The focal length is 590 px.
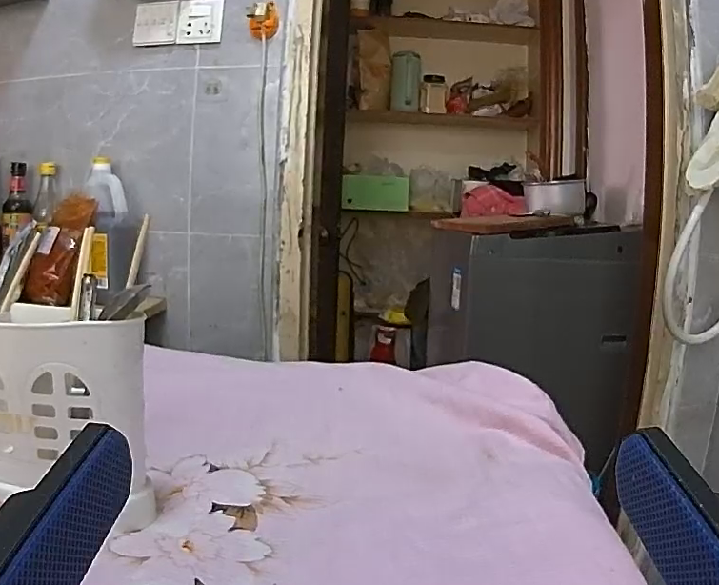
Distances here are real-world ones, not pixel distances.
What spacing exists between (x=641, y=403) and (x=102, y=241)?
41.24 inches

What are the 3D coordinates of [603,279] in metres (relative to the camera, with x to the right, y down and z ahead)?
(0.596, -0.026, 1.349)

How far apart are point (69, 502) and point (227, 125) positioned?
954mm

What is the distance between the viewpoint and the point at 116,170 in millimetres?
982

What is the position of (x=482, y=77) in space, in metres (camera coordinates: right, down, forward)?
(0.493, -0.857, 2.203)

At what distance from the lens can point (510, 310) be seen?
135.2cm

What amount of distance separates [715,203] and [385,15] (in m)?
1.606

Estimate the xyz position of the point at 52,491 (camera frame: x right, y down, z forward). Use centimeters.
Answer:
(-5.1, 3.4, 8.4)

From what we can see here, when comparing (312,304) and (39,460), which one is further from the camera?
(312,304)

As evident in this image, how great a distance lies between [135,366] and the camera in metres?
0.319

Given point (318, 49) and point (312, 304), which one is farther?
point (312, 304)

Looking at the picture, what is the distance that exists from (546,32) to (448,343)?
1335 mm

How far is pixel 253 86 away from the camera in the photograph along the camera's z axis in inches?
37.55

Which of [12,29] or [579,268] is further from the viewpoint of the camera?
[579,268]

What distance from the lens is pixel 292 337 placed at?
40.38 inches

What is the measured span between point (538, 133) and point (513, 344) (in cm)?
111.0

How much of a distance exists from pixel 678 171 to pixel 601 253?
41.6cm

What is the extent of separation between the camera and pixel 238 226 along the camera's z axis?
3.258 ft

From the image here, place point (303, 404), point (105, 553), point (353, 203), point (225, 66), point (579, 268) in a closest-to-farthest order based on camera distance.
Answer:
point (105, 553) → point (303, 404) → point (225, 66) → point (579, 268) → point (353, 203)

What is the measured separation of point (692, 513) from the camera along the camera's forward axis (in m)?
0.080

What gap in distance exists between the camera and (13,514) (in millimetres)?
78

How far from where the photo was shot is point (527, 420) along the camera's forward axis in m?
0.467

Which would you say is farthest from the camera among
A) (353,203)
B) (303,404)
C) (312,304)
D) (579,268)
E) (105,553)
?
(353,203)
